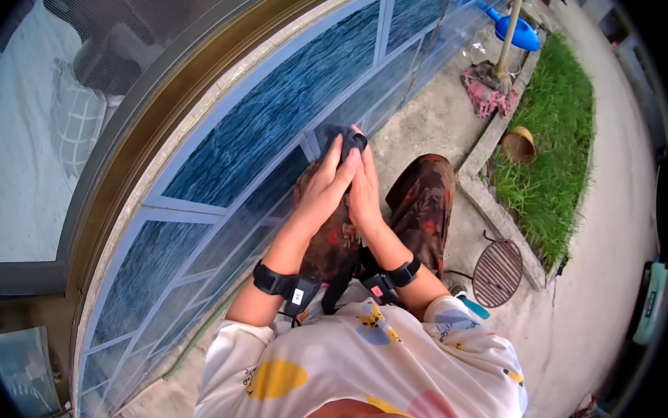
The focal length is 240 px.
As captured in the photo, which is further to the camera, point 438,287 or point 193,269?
point 193,269

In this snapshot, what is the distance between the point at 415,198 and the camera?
463mm

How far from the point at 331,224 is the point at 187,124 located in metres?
0.347

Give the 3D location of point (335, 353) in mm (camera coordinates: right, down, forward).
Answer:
(5, 168, 236)

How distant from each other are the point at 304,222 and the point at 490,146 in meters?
0.927

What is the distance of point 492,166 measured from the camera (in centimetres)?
91.8

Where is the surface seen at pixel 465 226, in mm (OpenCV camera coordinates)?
(556, 74, 874)

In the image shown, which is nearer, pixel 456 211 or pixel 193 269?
pixel 193 269

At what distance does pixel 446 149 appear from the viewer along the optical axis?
0.886 meters

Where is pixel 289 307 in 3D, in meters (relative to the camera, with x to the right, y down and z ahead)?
(-0.061, 0.141, 0.309)

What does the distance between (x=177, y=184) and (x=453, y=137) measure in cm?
100.1

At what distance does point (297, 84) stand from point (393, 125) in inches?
28.84

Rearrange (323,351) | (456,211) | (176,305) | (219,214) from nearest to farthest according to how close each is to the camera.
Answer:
(323,351) < (219,214) < (176,305) < (456,211)

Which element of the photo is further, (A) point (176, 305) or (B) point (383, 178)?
(B) point (383, 178)

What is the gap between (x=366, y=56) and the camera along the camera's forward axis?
12.65 inches

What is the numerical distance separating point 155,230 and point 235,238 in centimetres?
27.7

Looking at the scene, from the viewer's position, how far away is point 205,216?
0.320 metres

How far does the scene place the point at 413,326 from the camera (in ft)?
0.846

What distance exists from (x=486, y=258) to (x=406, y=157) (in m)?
0.498

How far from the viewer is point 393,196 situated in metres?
0.640

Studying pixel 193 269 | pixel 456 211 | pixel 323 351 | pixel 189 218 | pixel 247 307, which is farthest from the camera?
pixel 456 211

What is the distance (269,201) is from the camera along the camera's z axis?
50.7 cm

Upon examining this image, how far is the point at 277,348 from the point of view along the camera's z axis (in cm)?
26.0
